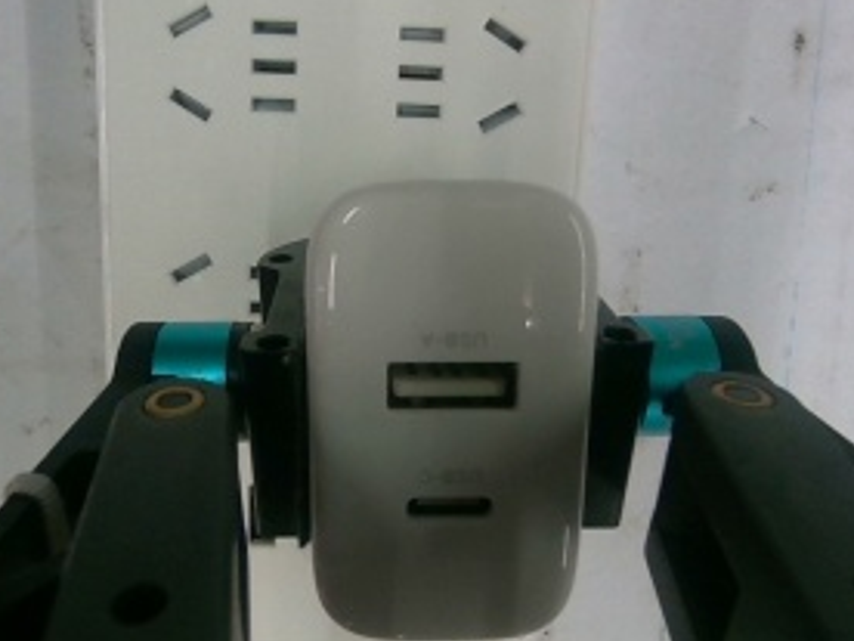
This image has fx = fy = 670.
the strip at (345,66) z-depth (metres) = 0.11
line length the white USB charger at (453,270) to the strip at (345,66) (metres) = 0.05
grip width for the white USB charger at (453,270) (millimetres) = 35
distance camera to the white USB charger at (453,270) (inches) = 3
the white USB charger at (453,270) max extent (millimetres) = 60
